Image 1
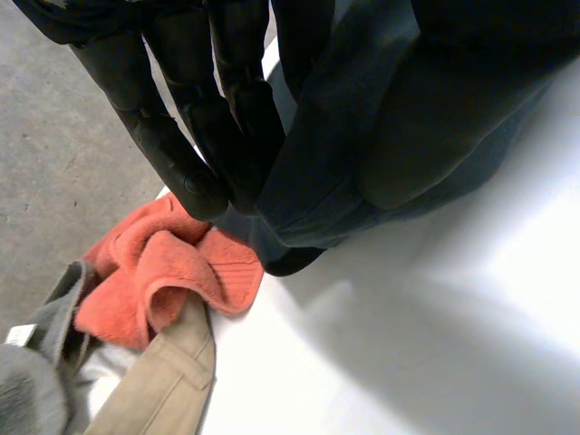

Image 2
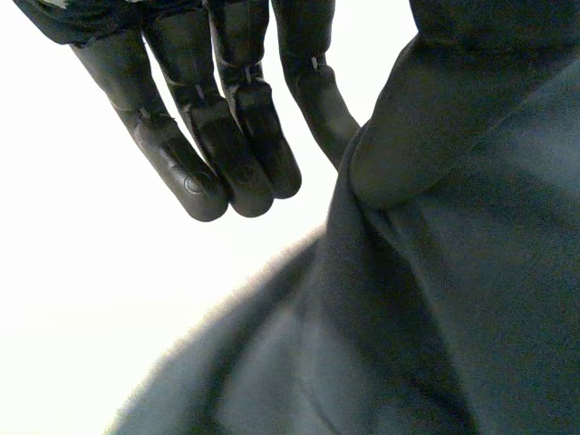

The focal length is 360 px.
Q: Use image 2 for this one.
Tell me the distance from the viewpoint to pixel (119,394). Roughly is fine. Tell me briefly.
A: About 49cm from the camera.
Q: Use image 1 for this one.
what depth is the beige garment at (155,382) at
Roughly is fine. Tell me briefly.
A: Somewhere near 27cm.
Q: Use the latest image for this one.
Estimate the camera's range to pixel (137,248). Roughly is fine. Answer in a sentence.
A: I'd estimate 49cm.
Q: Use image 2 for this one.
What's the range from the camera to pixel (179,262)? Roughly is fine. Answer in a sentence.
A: I'd say 51cm.
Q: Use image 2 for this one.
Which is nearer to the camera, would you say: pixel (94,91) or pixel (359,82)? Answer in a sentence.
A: Pixel (94,91) is closest.
